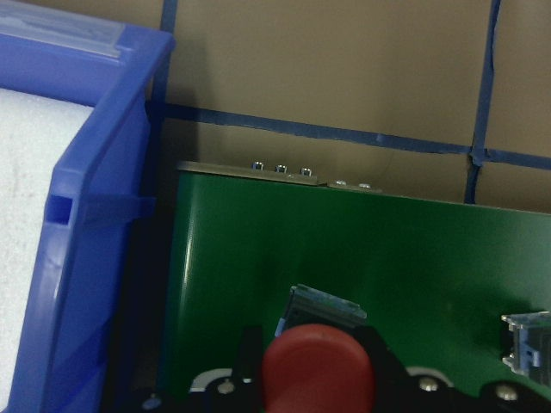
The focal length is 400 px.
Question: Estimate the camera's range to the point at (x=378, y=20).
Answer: 28.7 cm.

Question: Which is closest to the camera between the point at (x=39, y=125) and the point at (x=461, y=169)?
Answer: The point at (x=39, y=125), by the look of it.

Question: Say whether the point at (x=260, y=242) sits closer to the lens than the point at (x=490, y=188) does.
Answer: yes

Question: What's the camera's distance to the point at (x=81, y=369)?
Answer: Approximately 21.4 cm.

